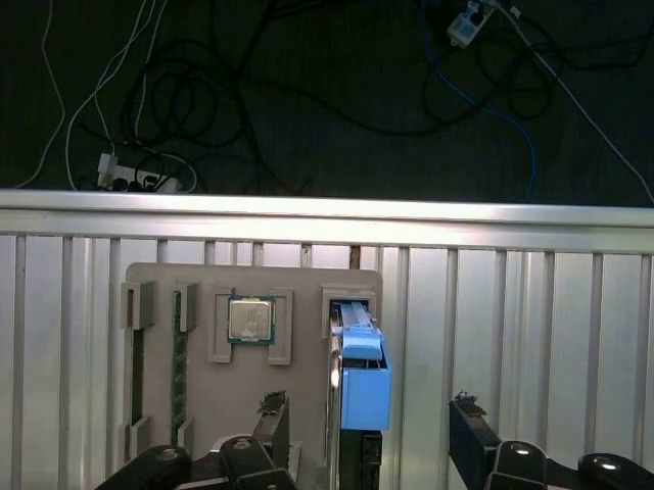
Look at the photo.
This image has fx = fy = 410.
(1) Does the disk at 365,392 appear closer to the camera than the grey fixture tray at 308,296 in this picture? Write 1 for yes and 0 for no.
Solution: 1
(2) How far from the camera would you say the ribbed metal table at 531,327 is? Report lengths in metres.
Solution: 0.327 metres.
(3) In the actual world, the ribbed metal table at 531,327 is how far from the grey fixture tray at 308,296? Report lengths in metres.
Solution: 0.184 metres.
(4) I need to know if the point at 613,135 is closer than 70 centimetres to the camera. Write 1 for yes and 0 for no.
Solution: 0
